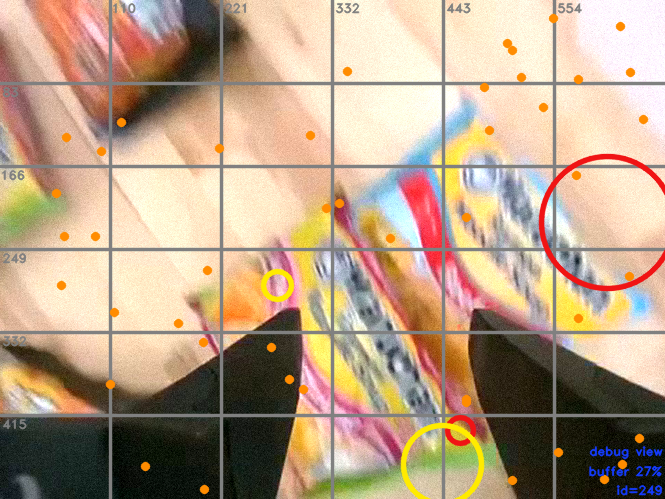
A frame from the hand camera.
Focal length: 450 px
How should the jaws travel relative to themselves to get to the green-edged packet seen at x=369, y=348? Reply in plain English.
The move is 0.1 centimetres left, 5.3 centimetres down and 7.4 centimetres forward.
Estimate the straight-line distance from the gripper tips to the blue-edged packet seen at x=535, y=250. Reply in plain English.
Something like 13.2 centimetres.
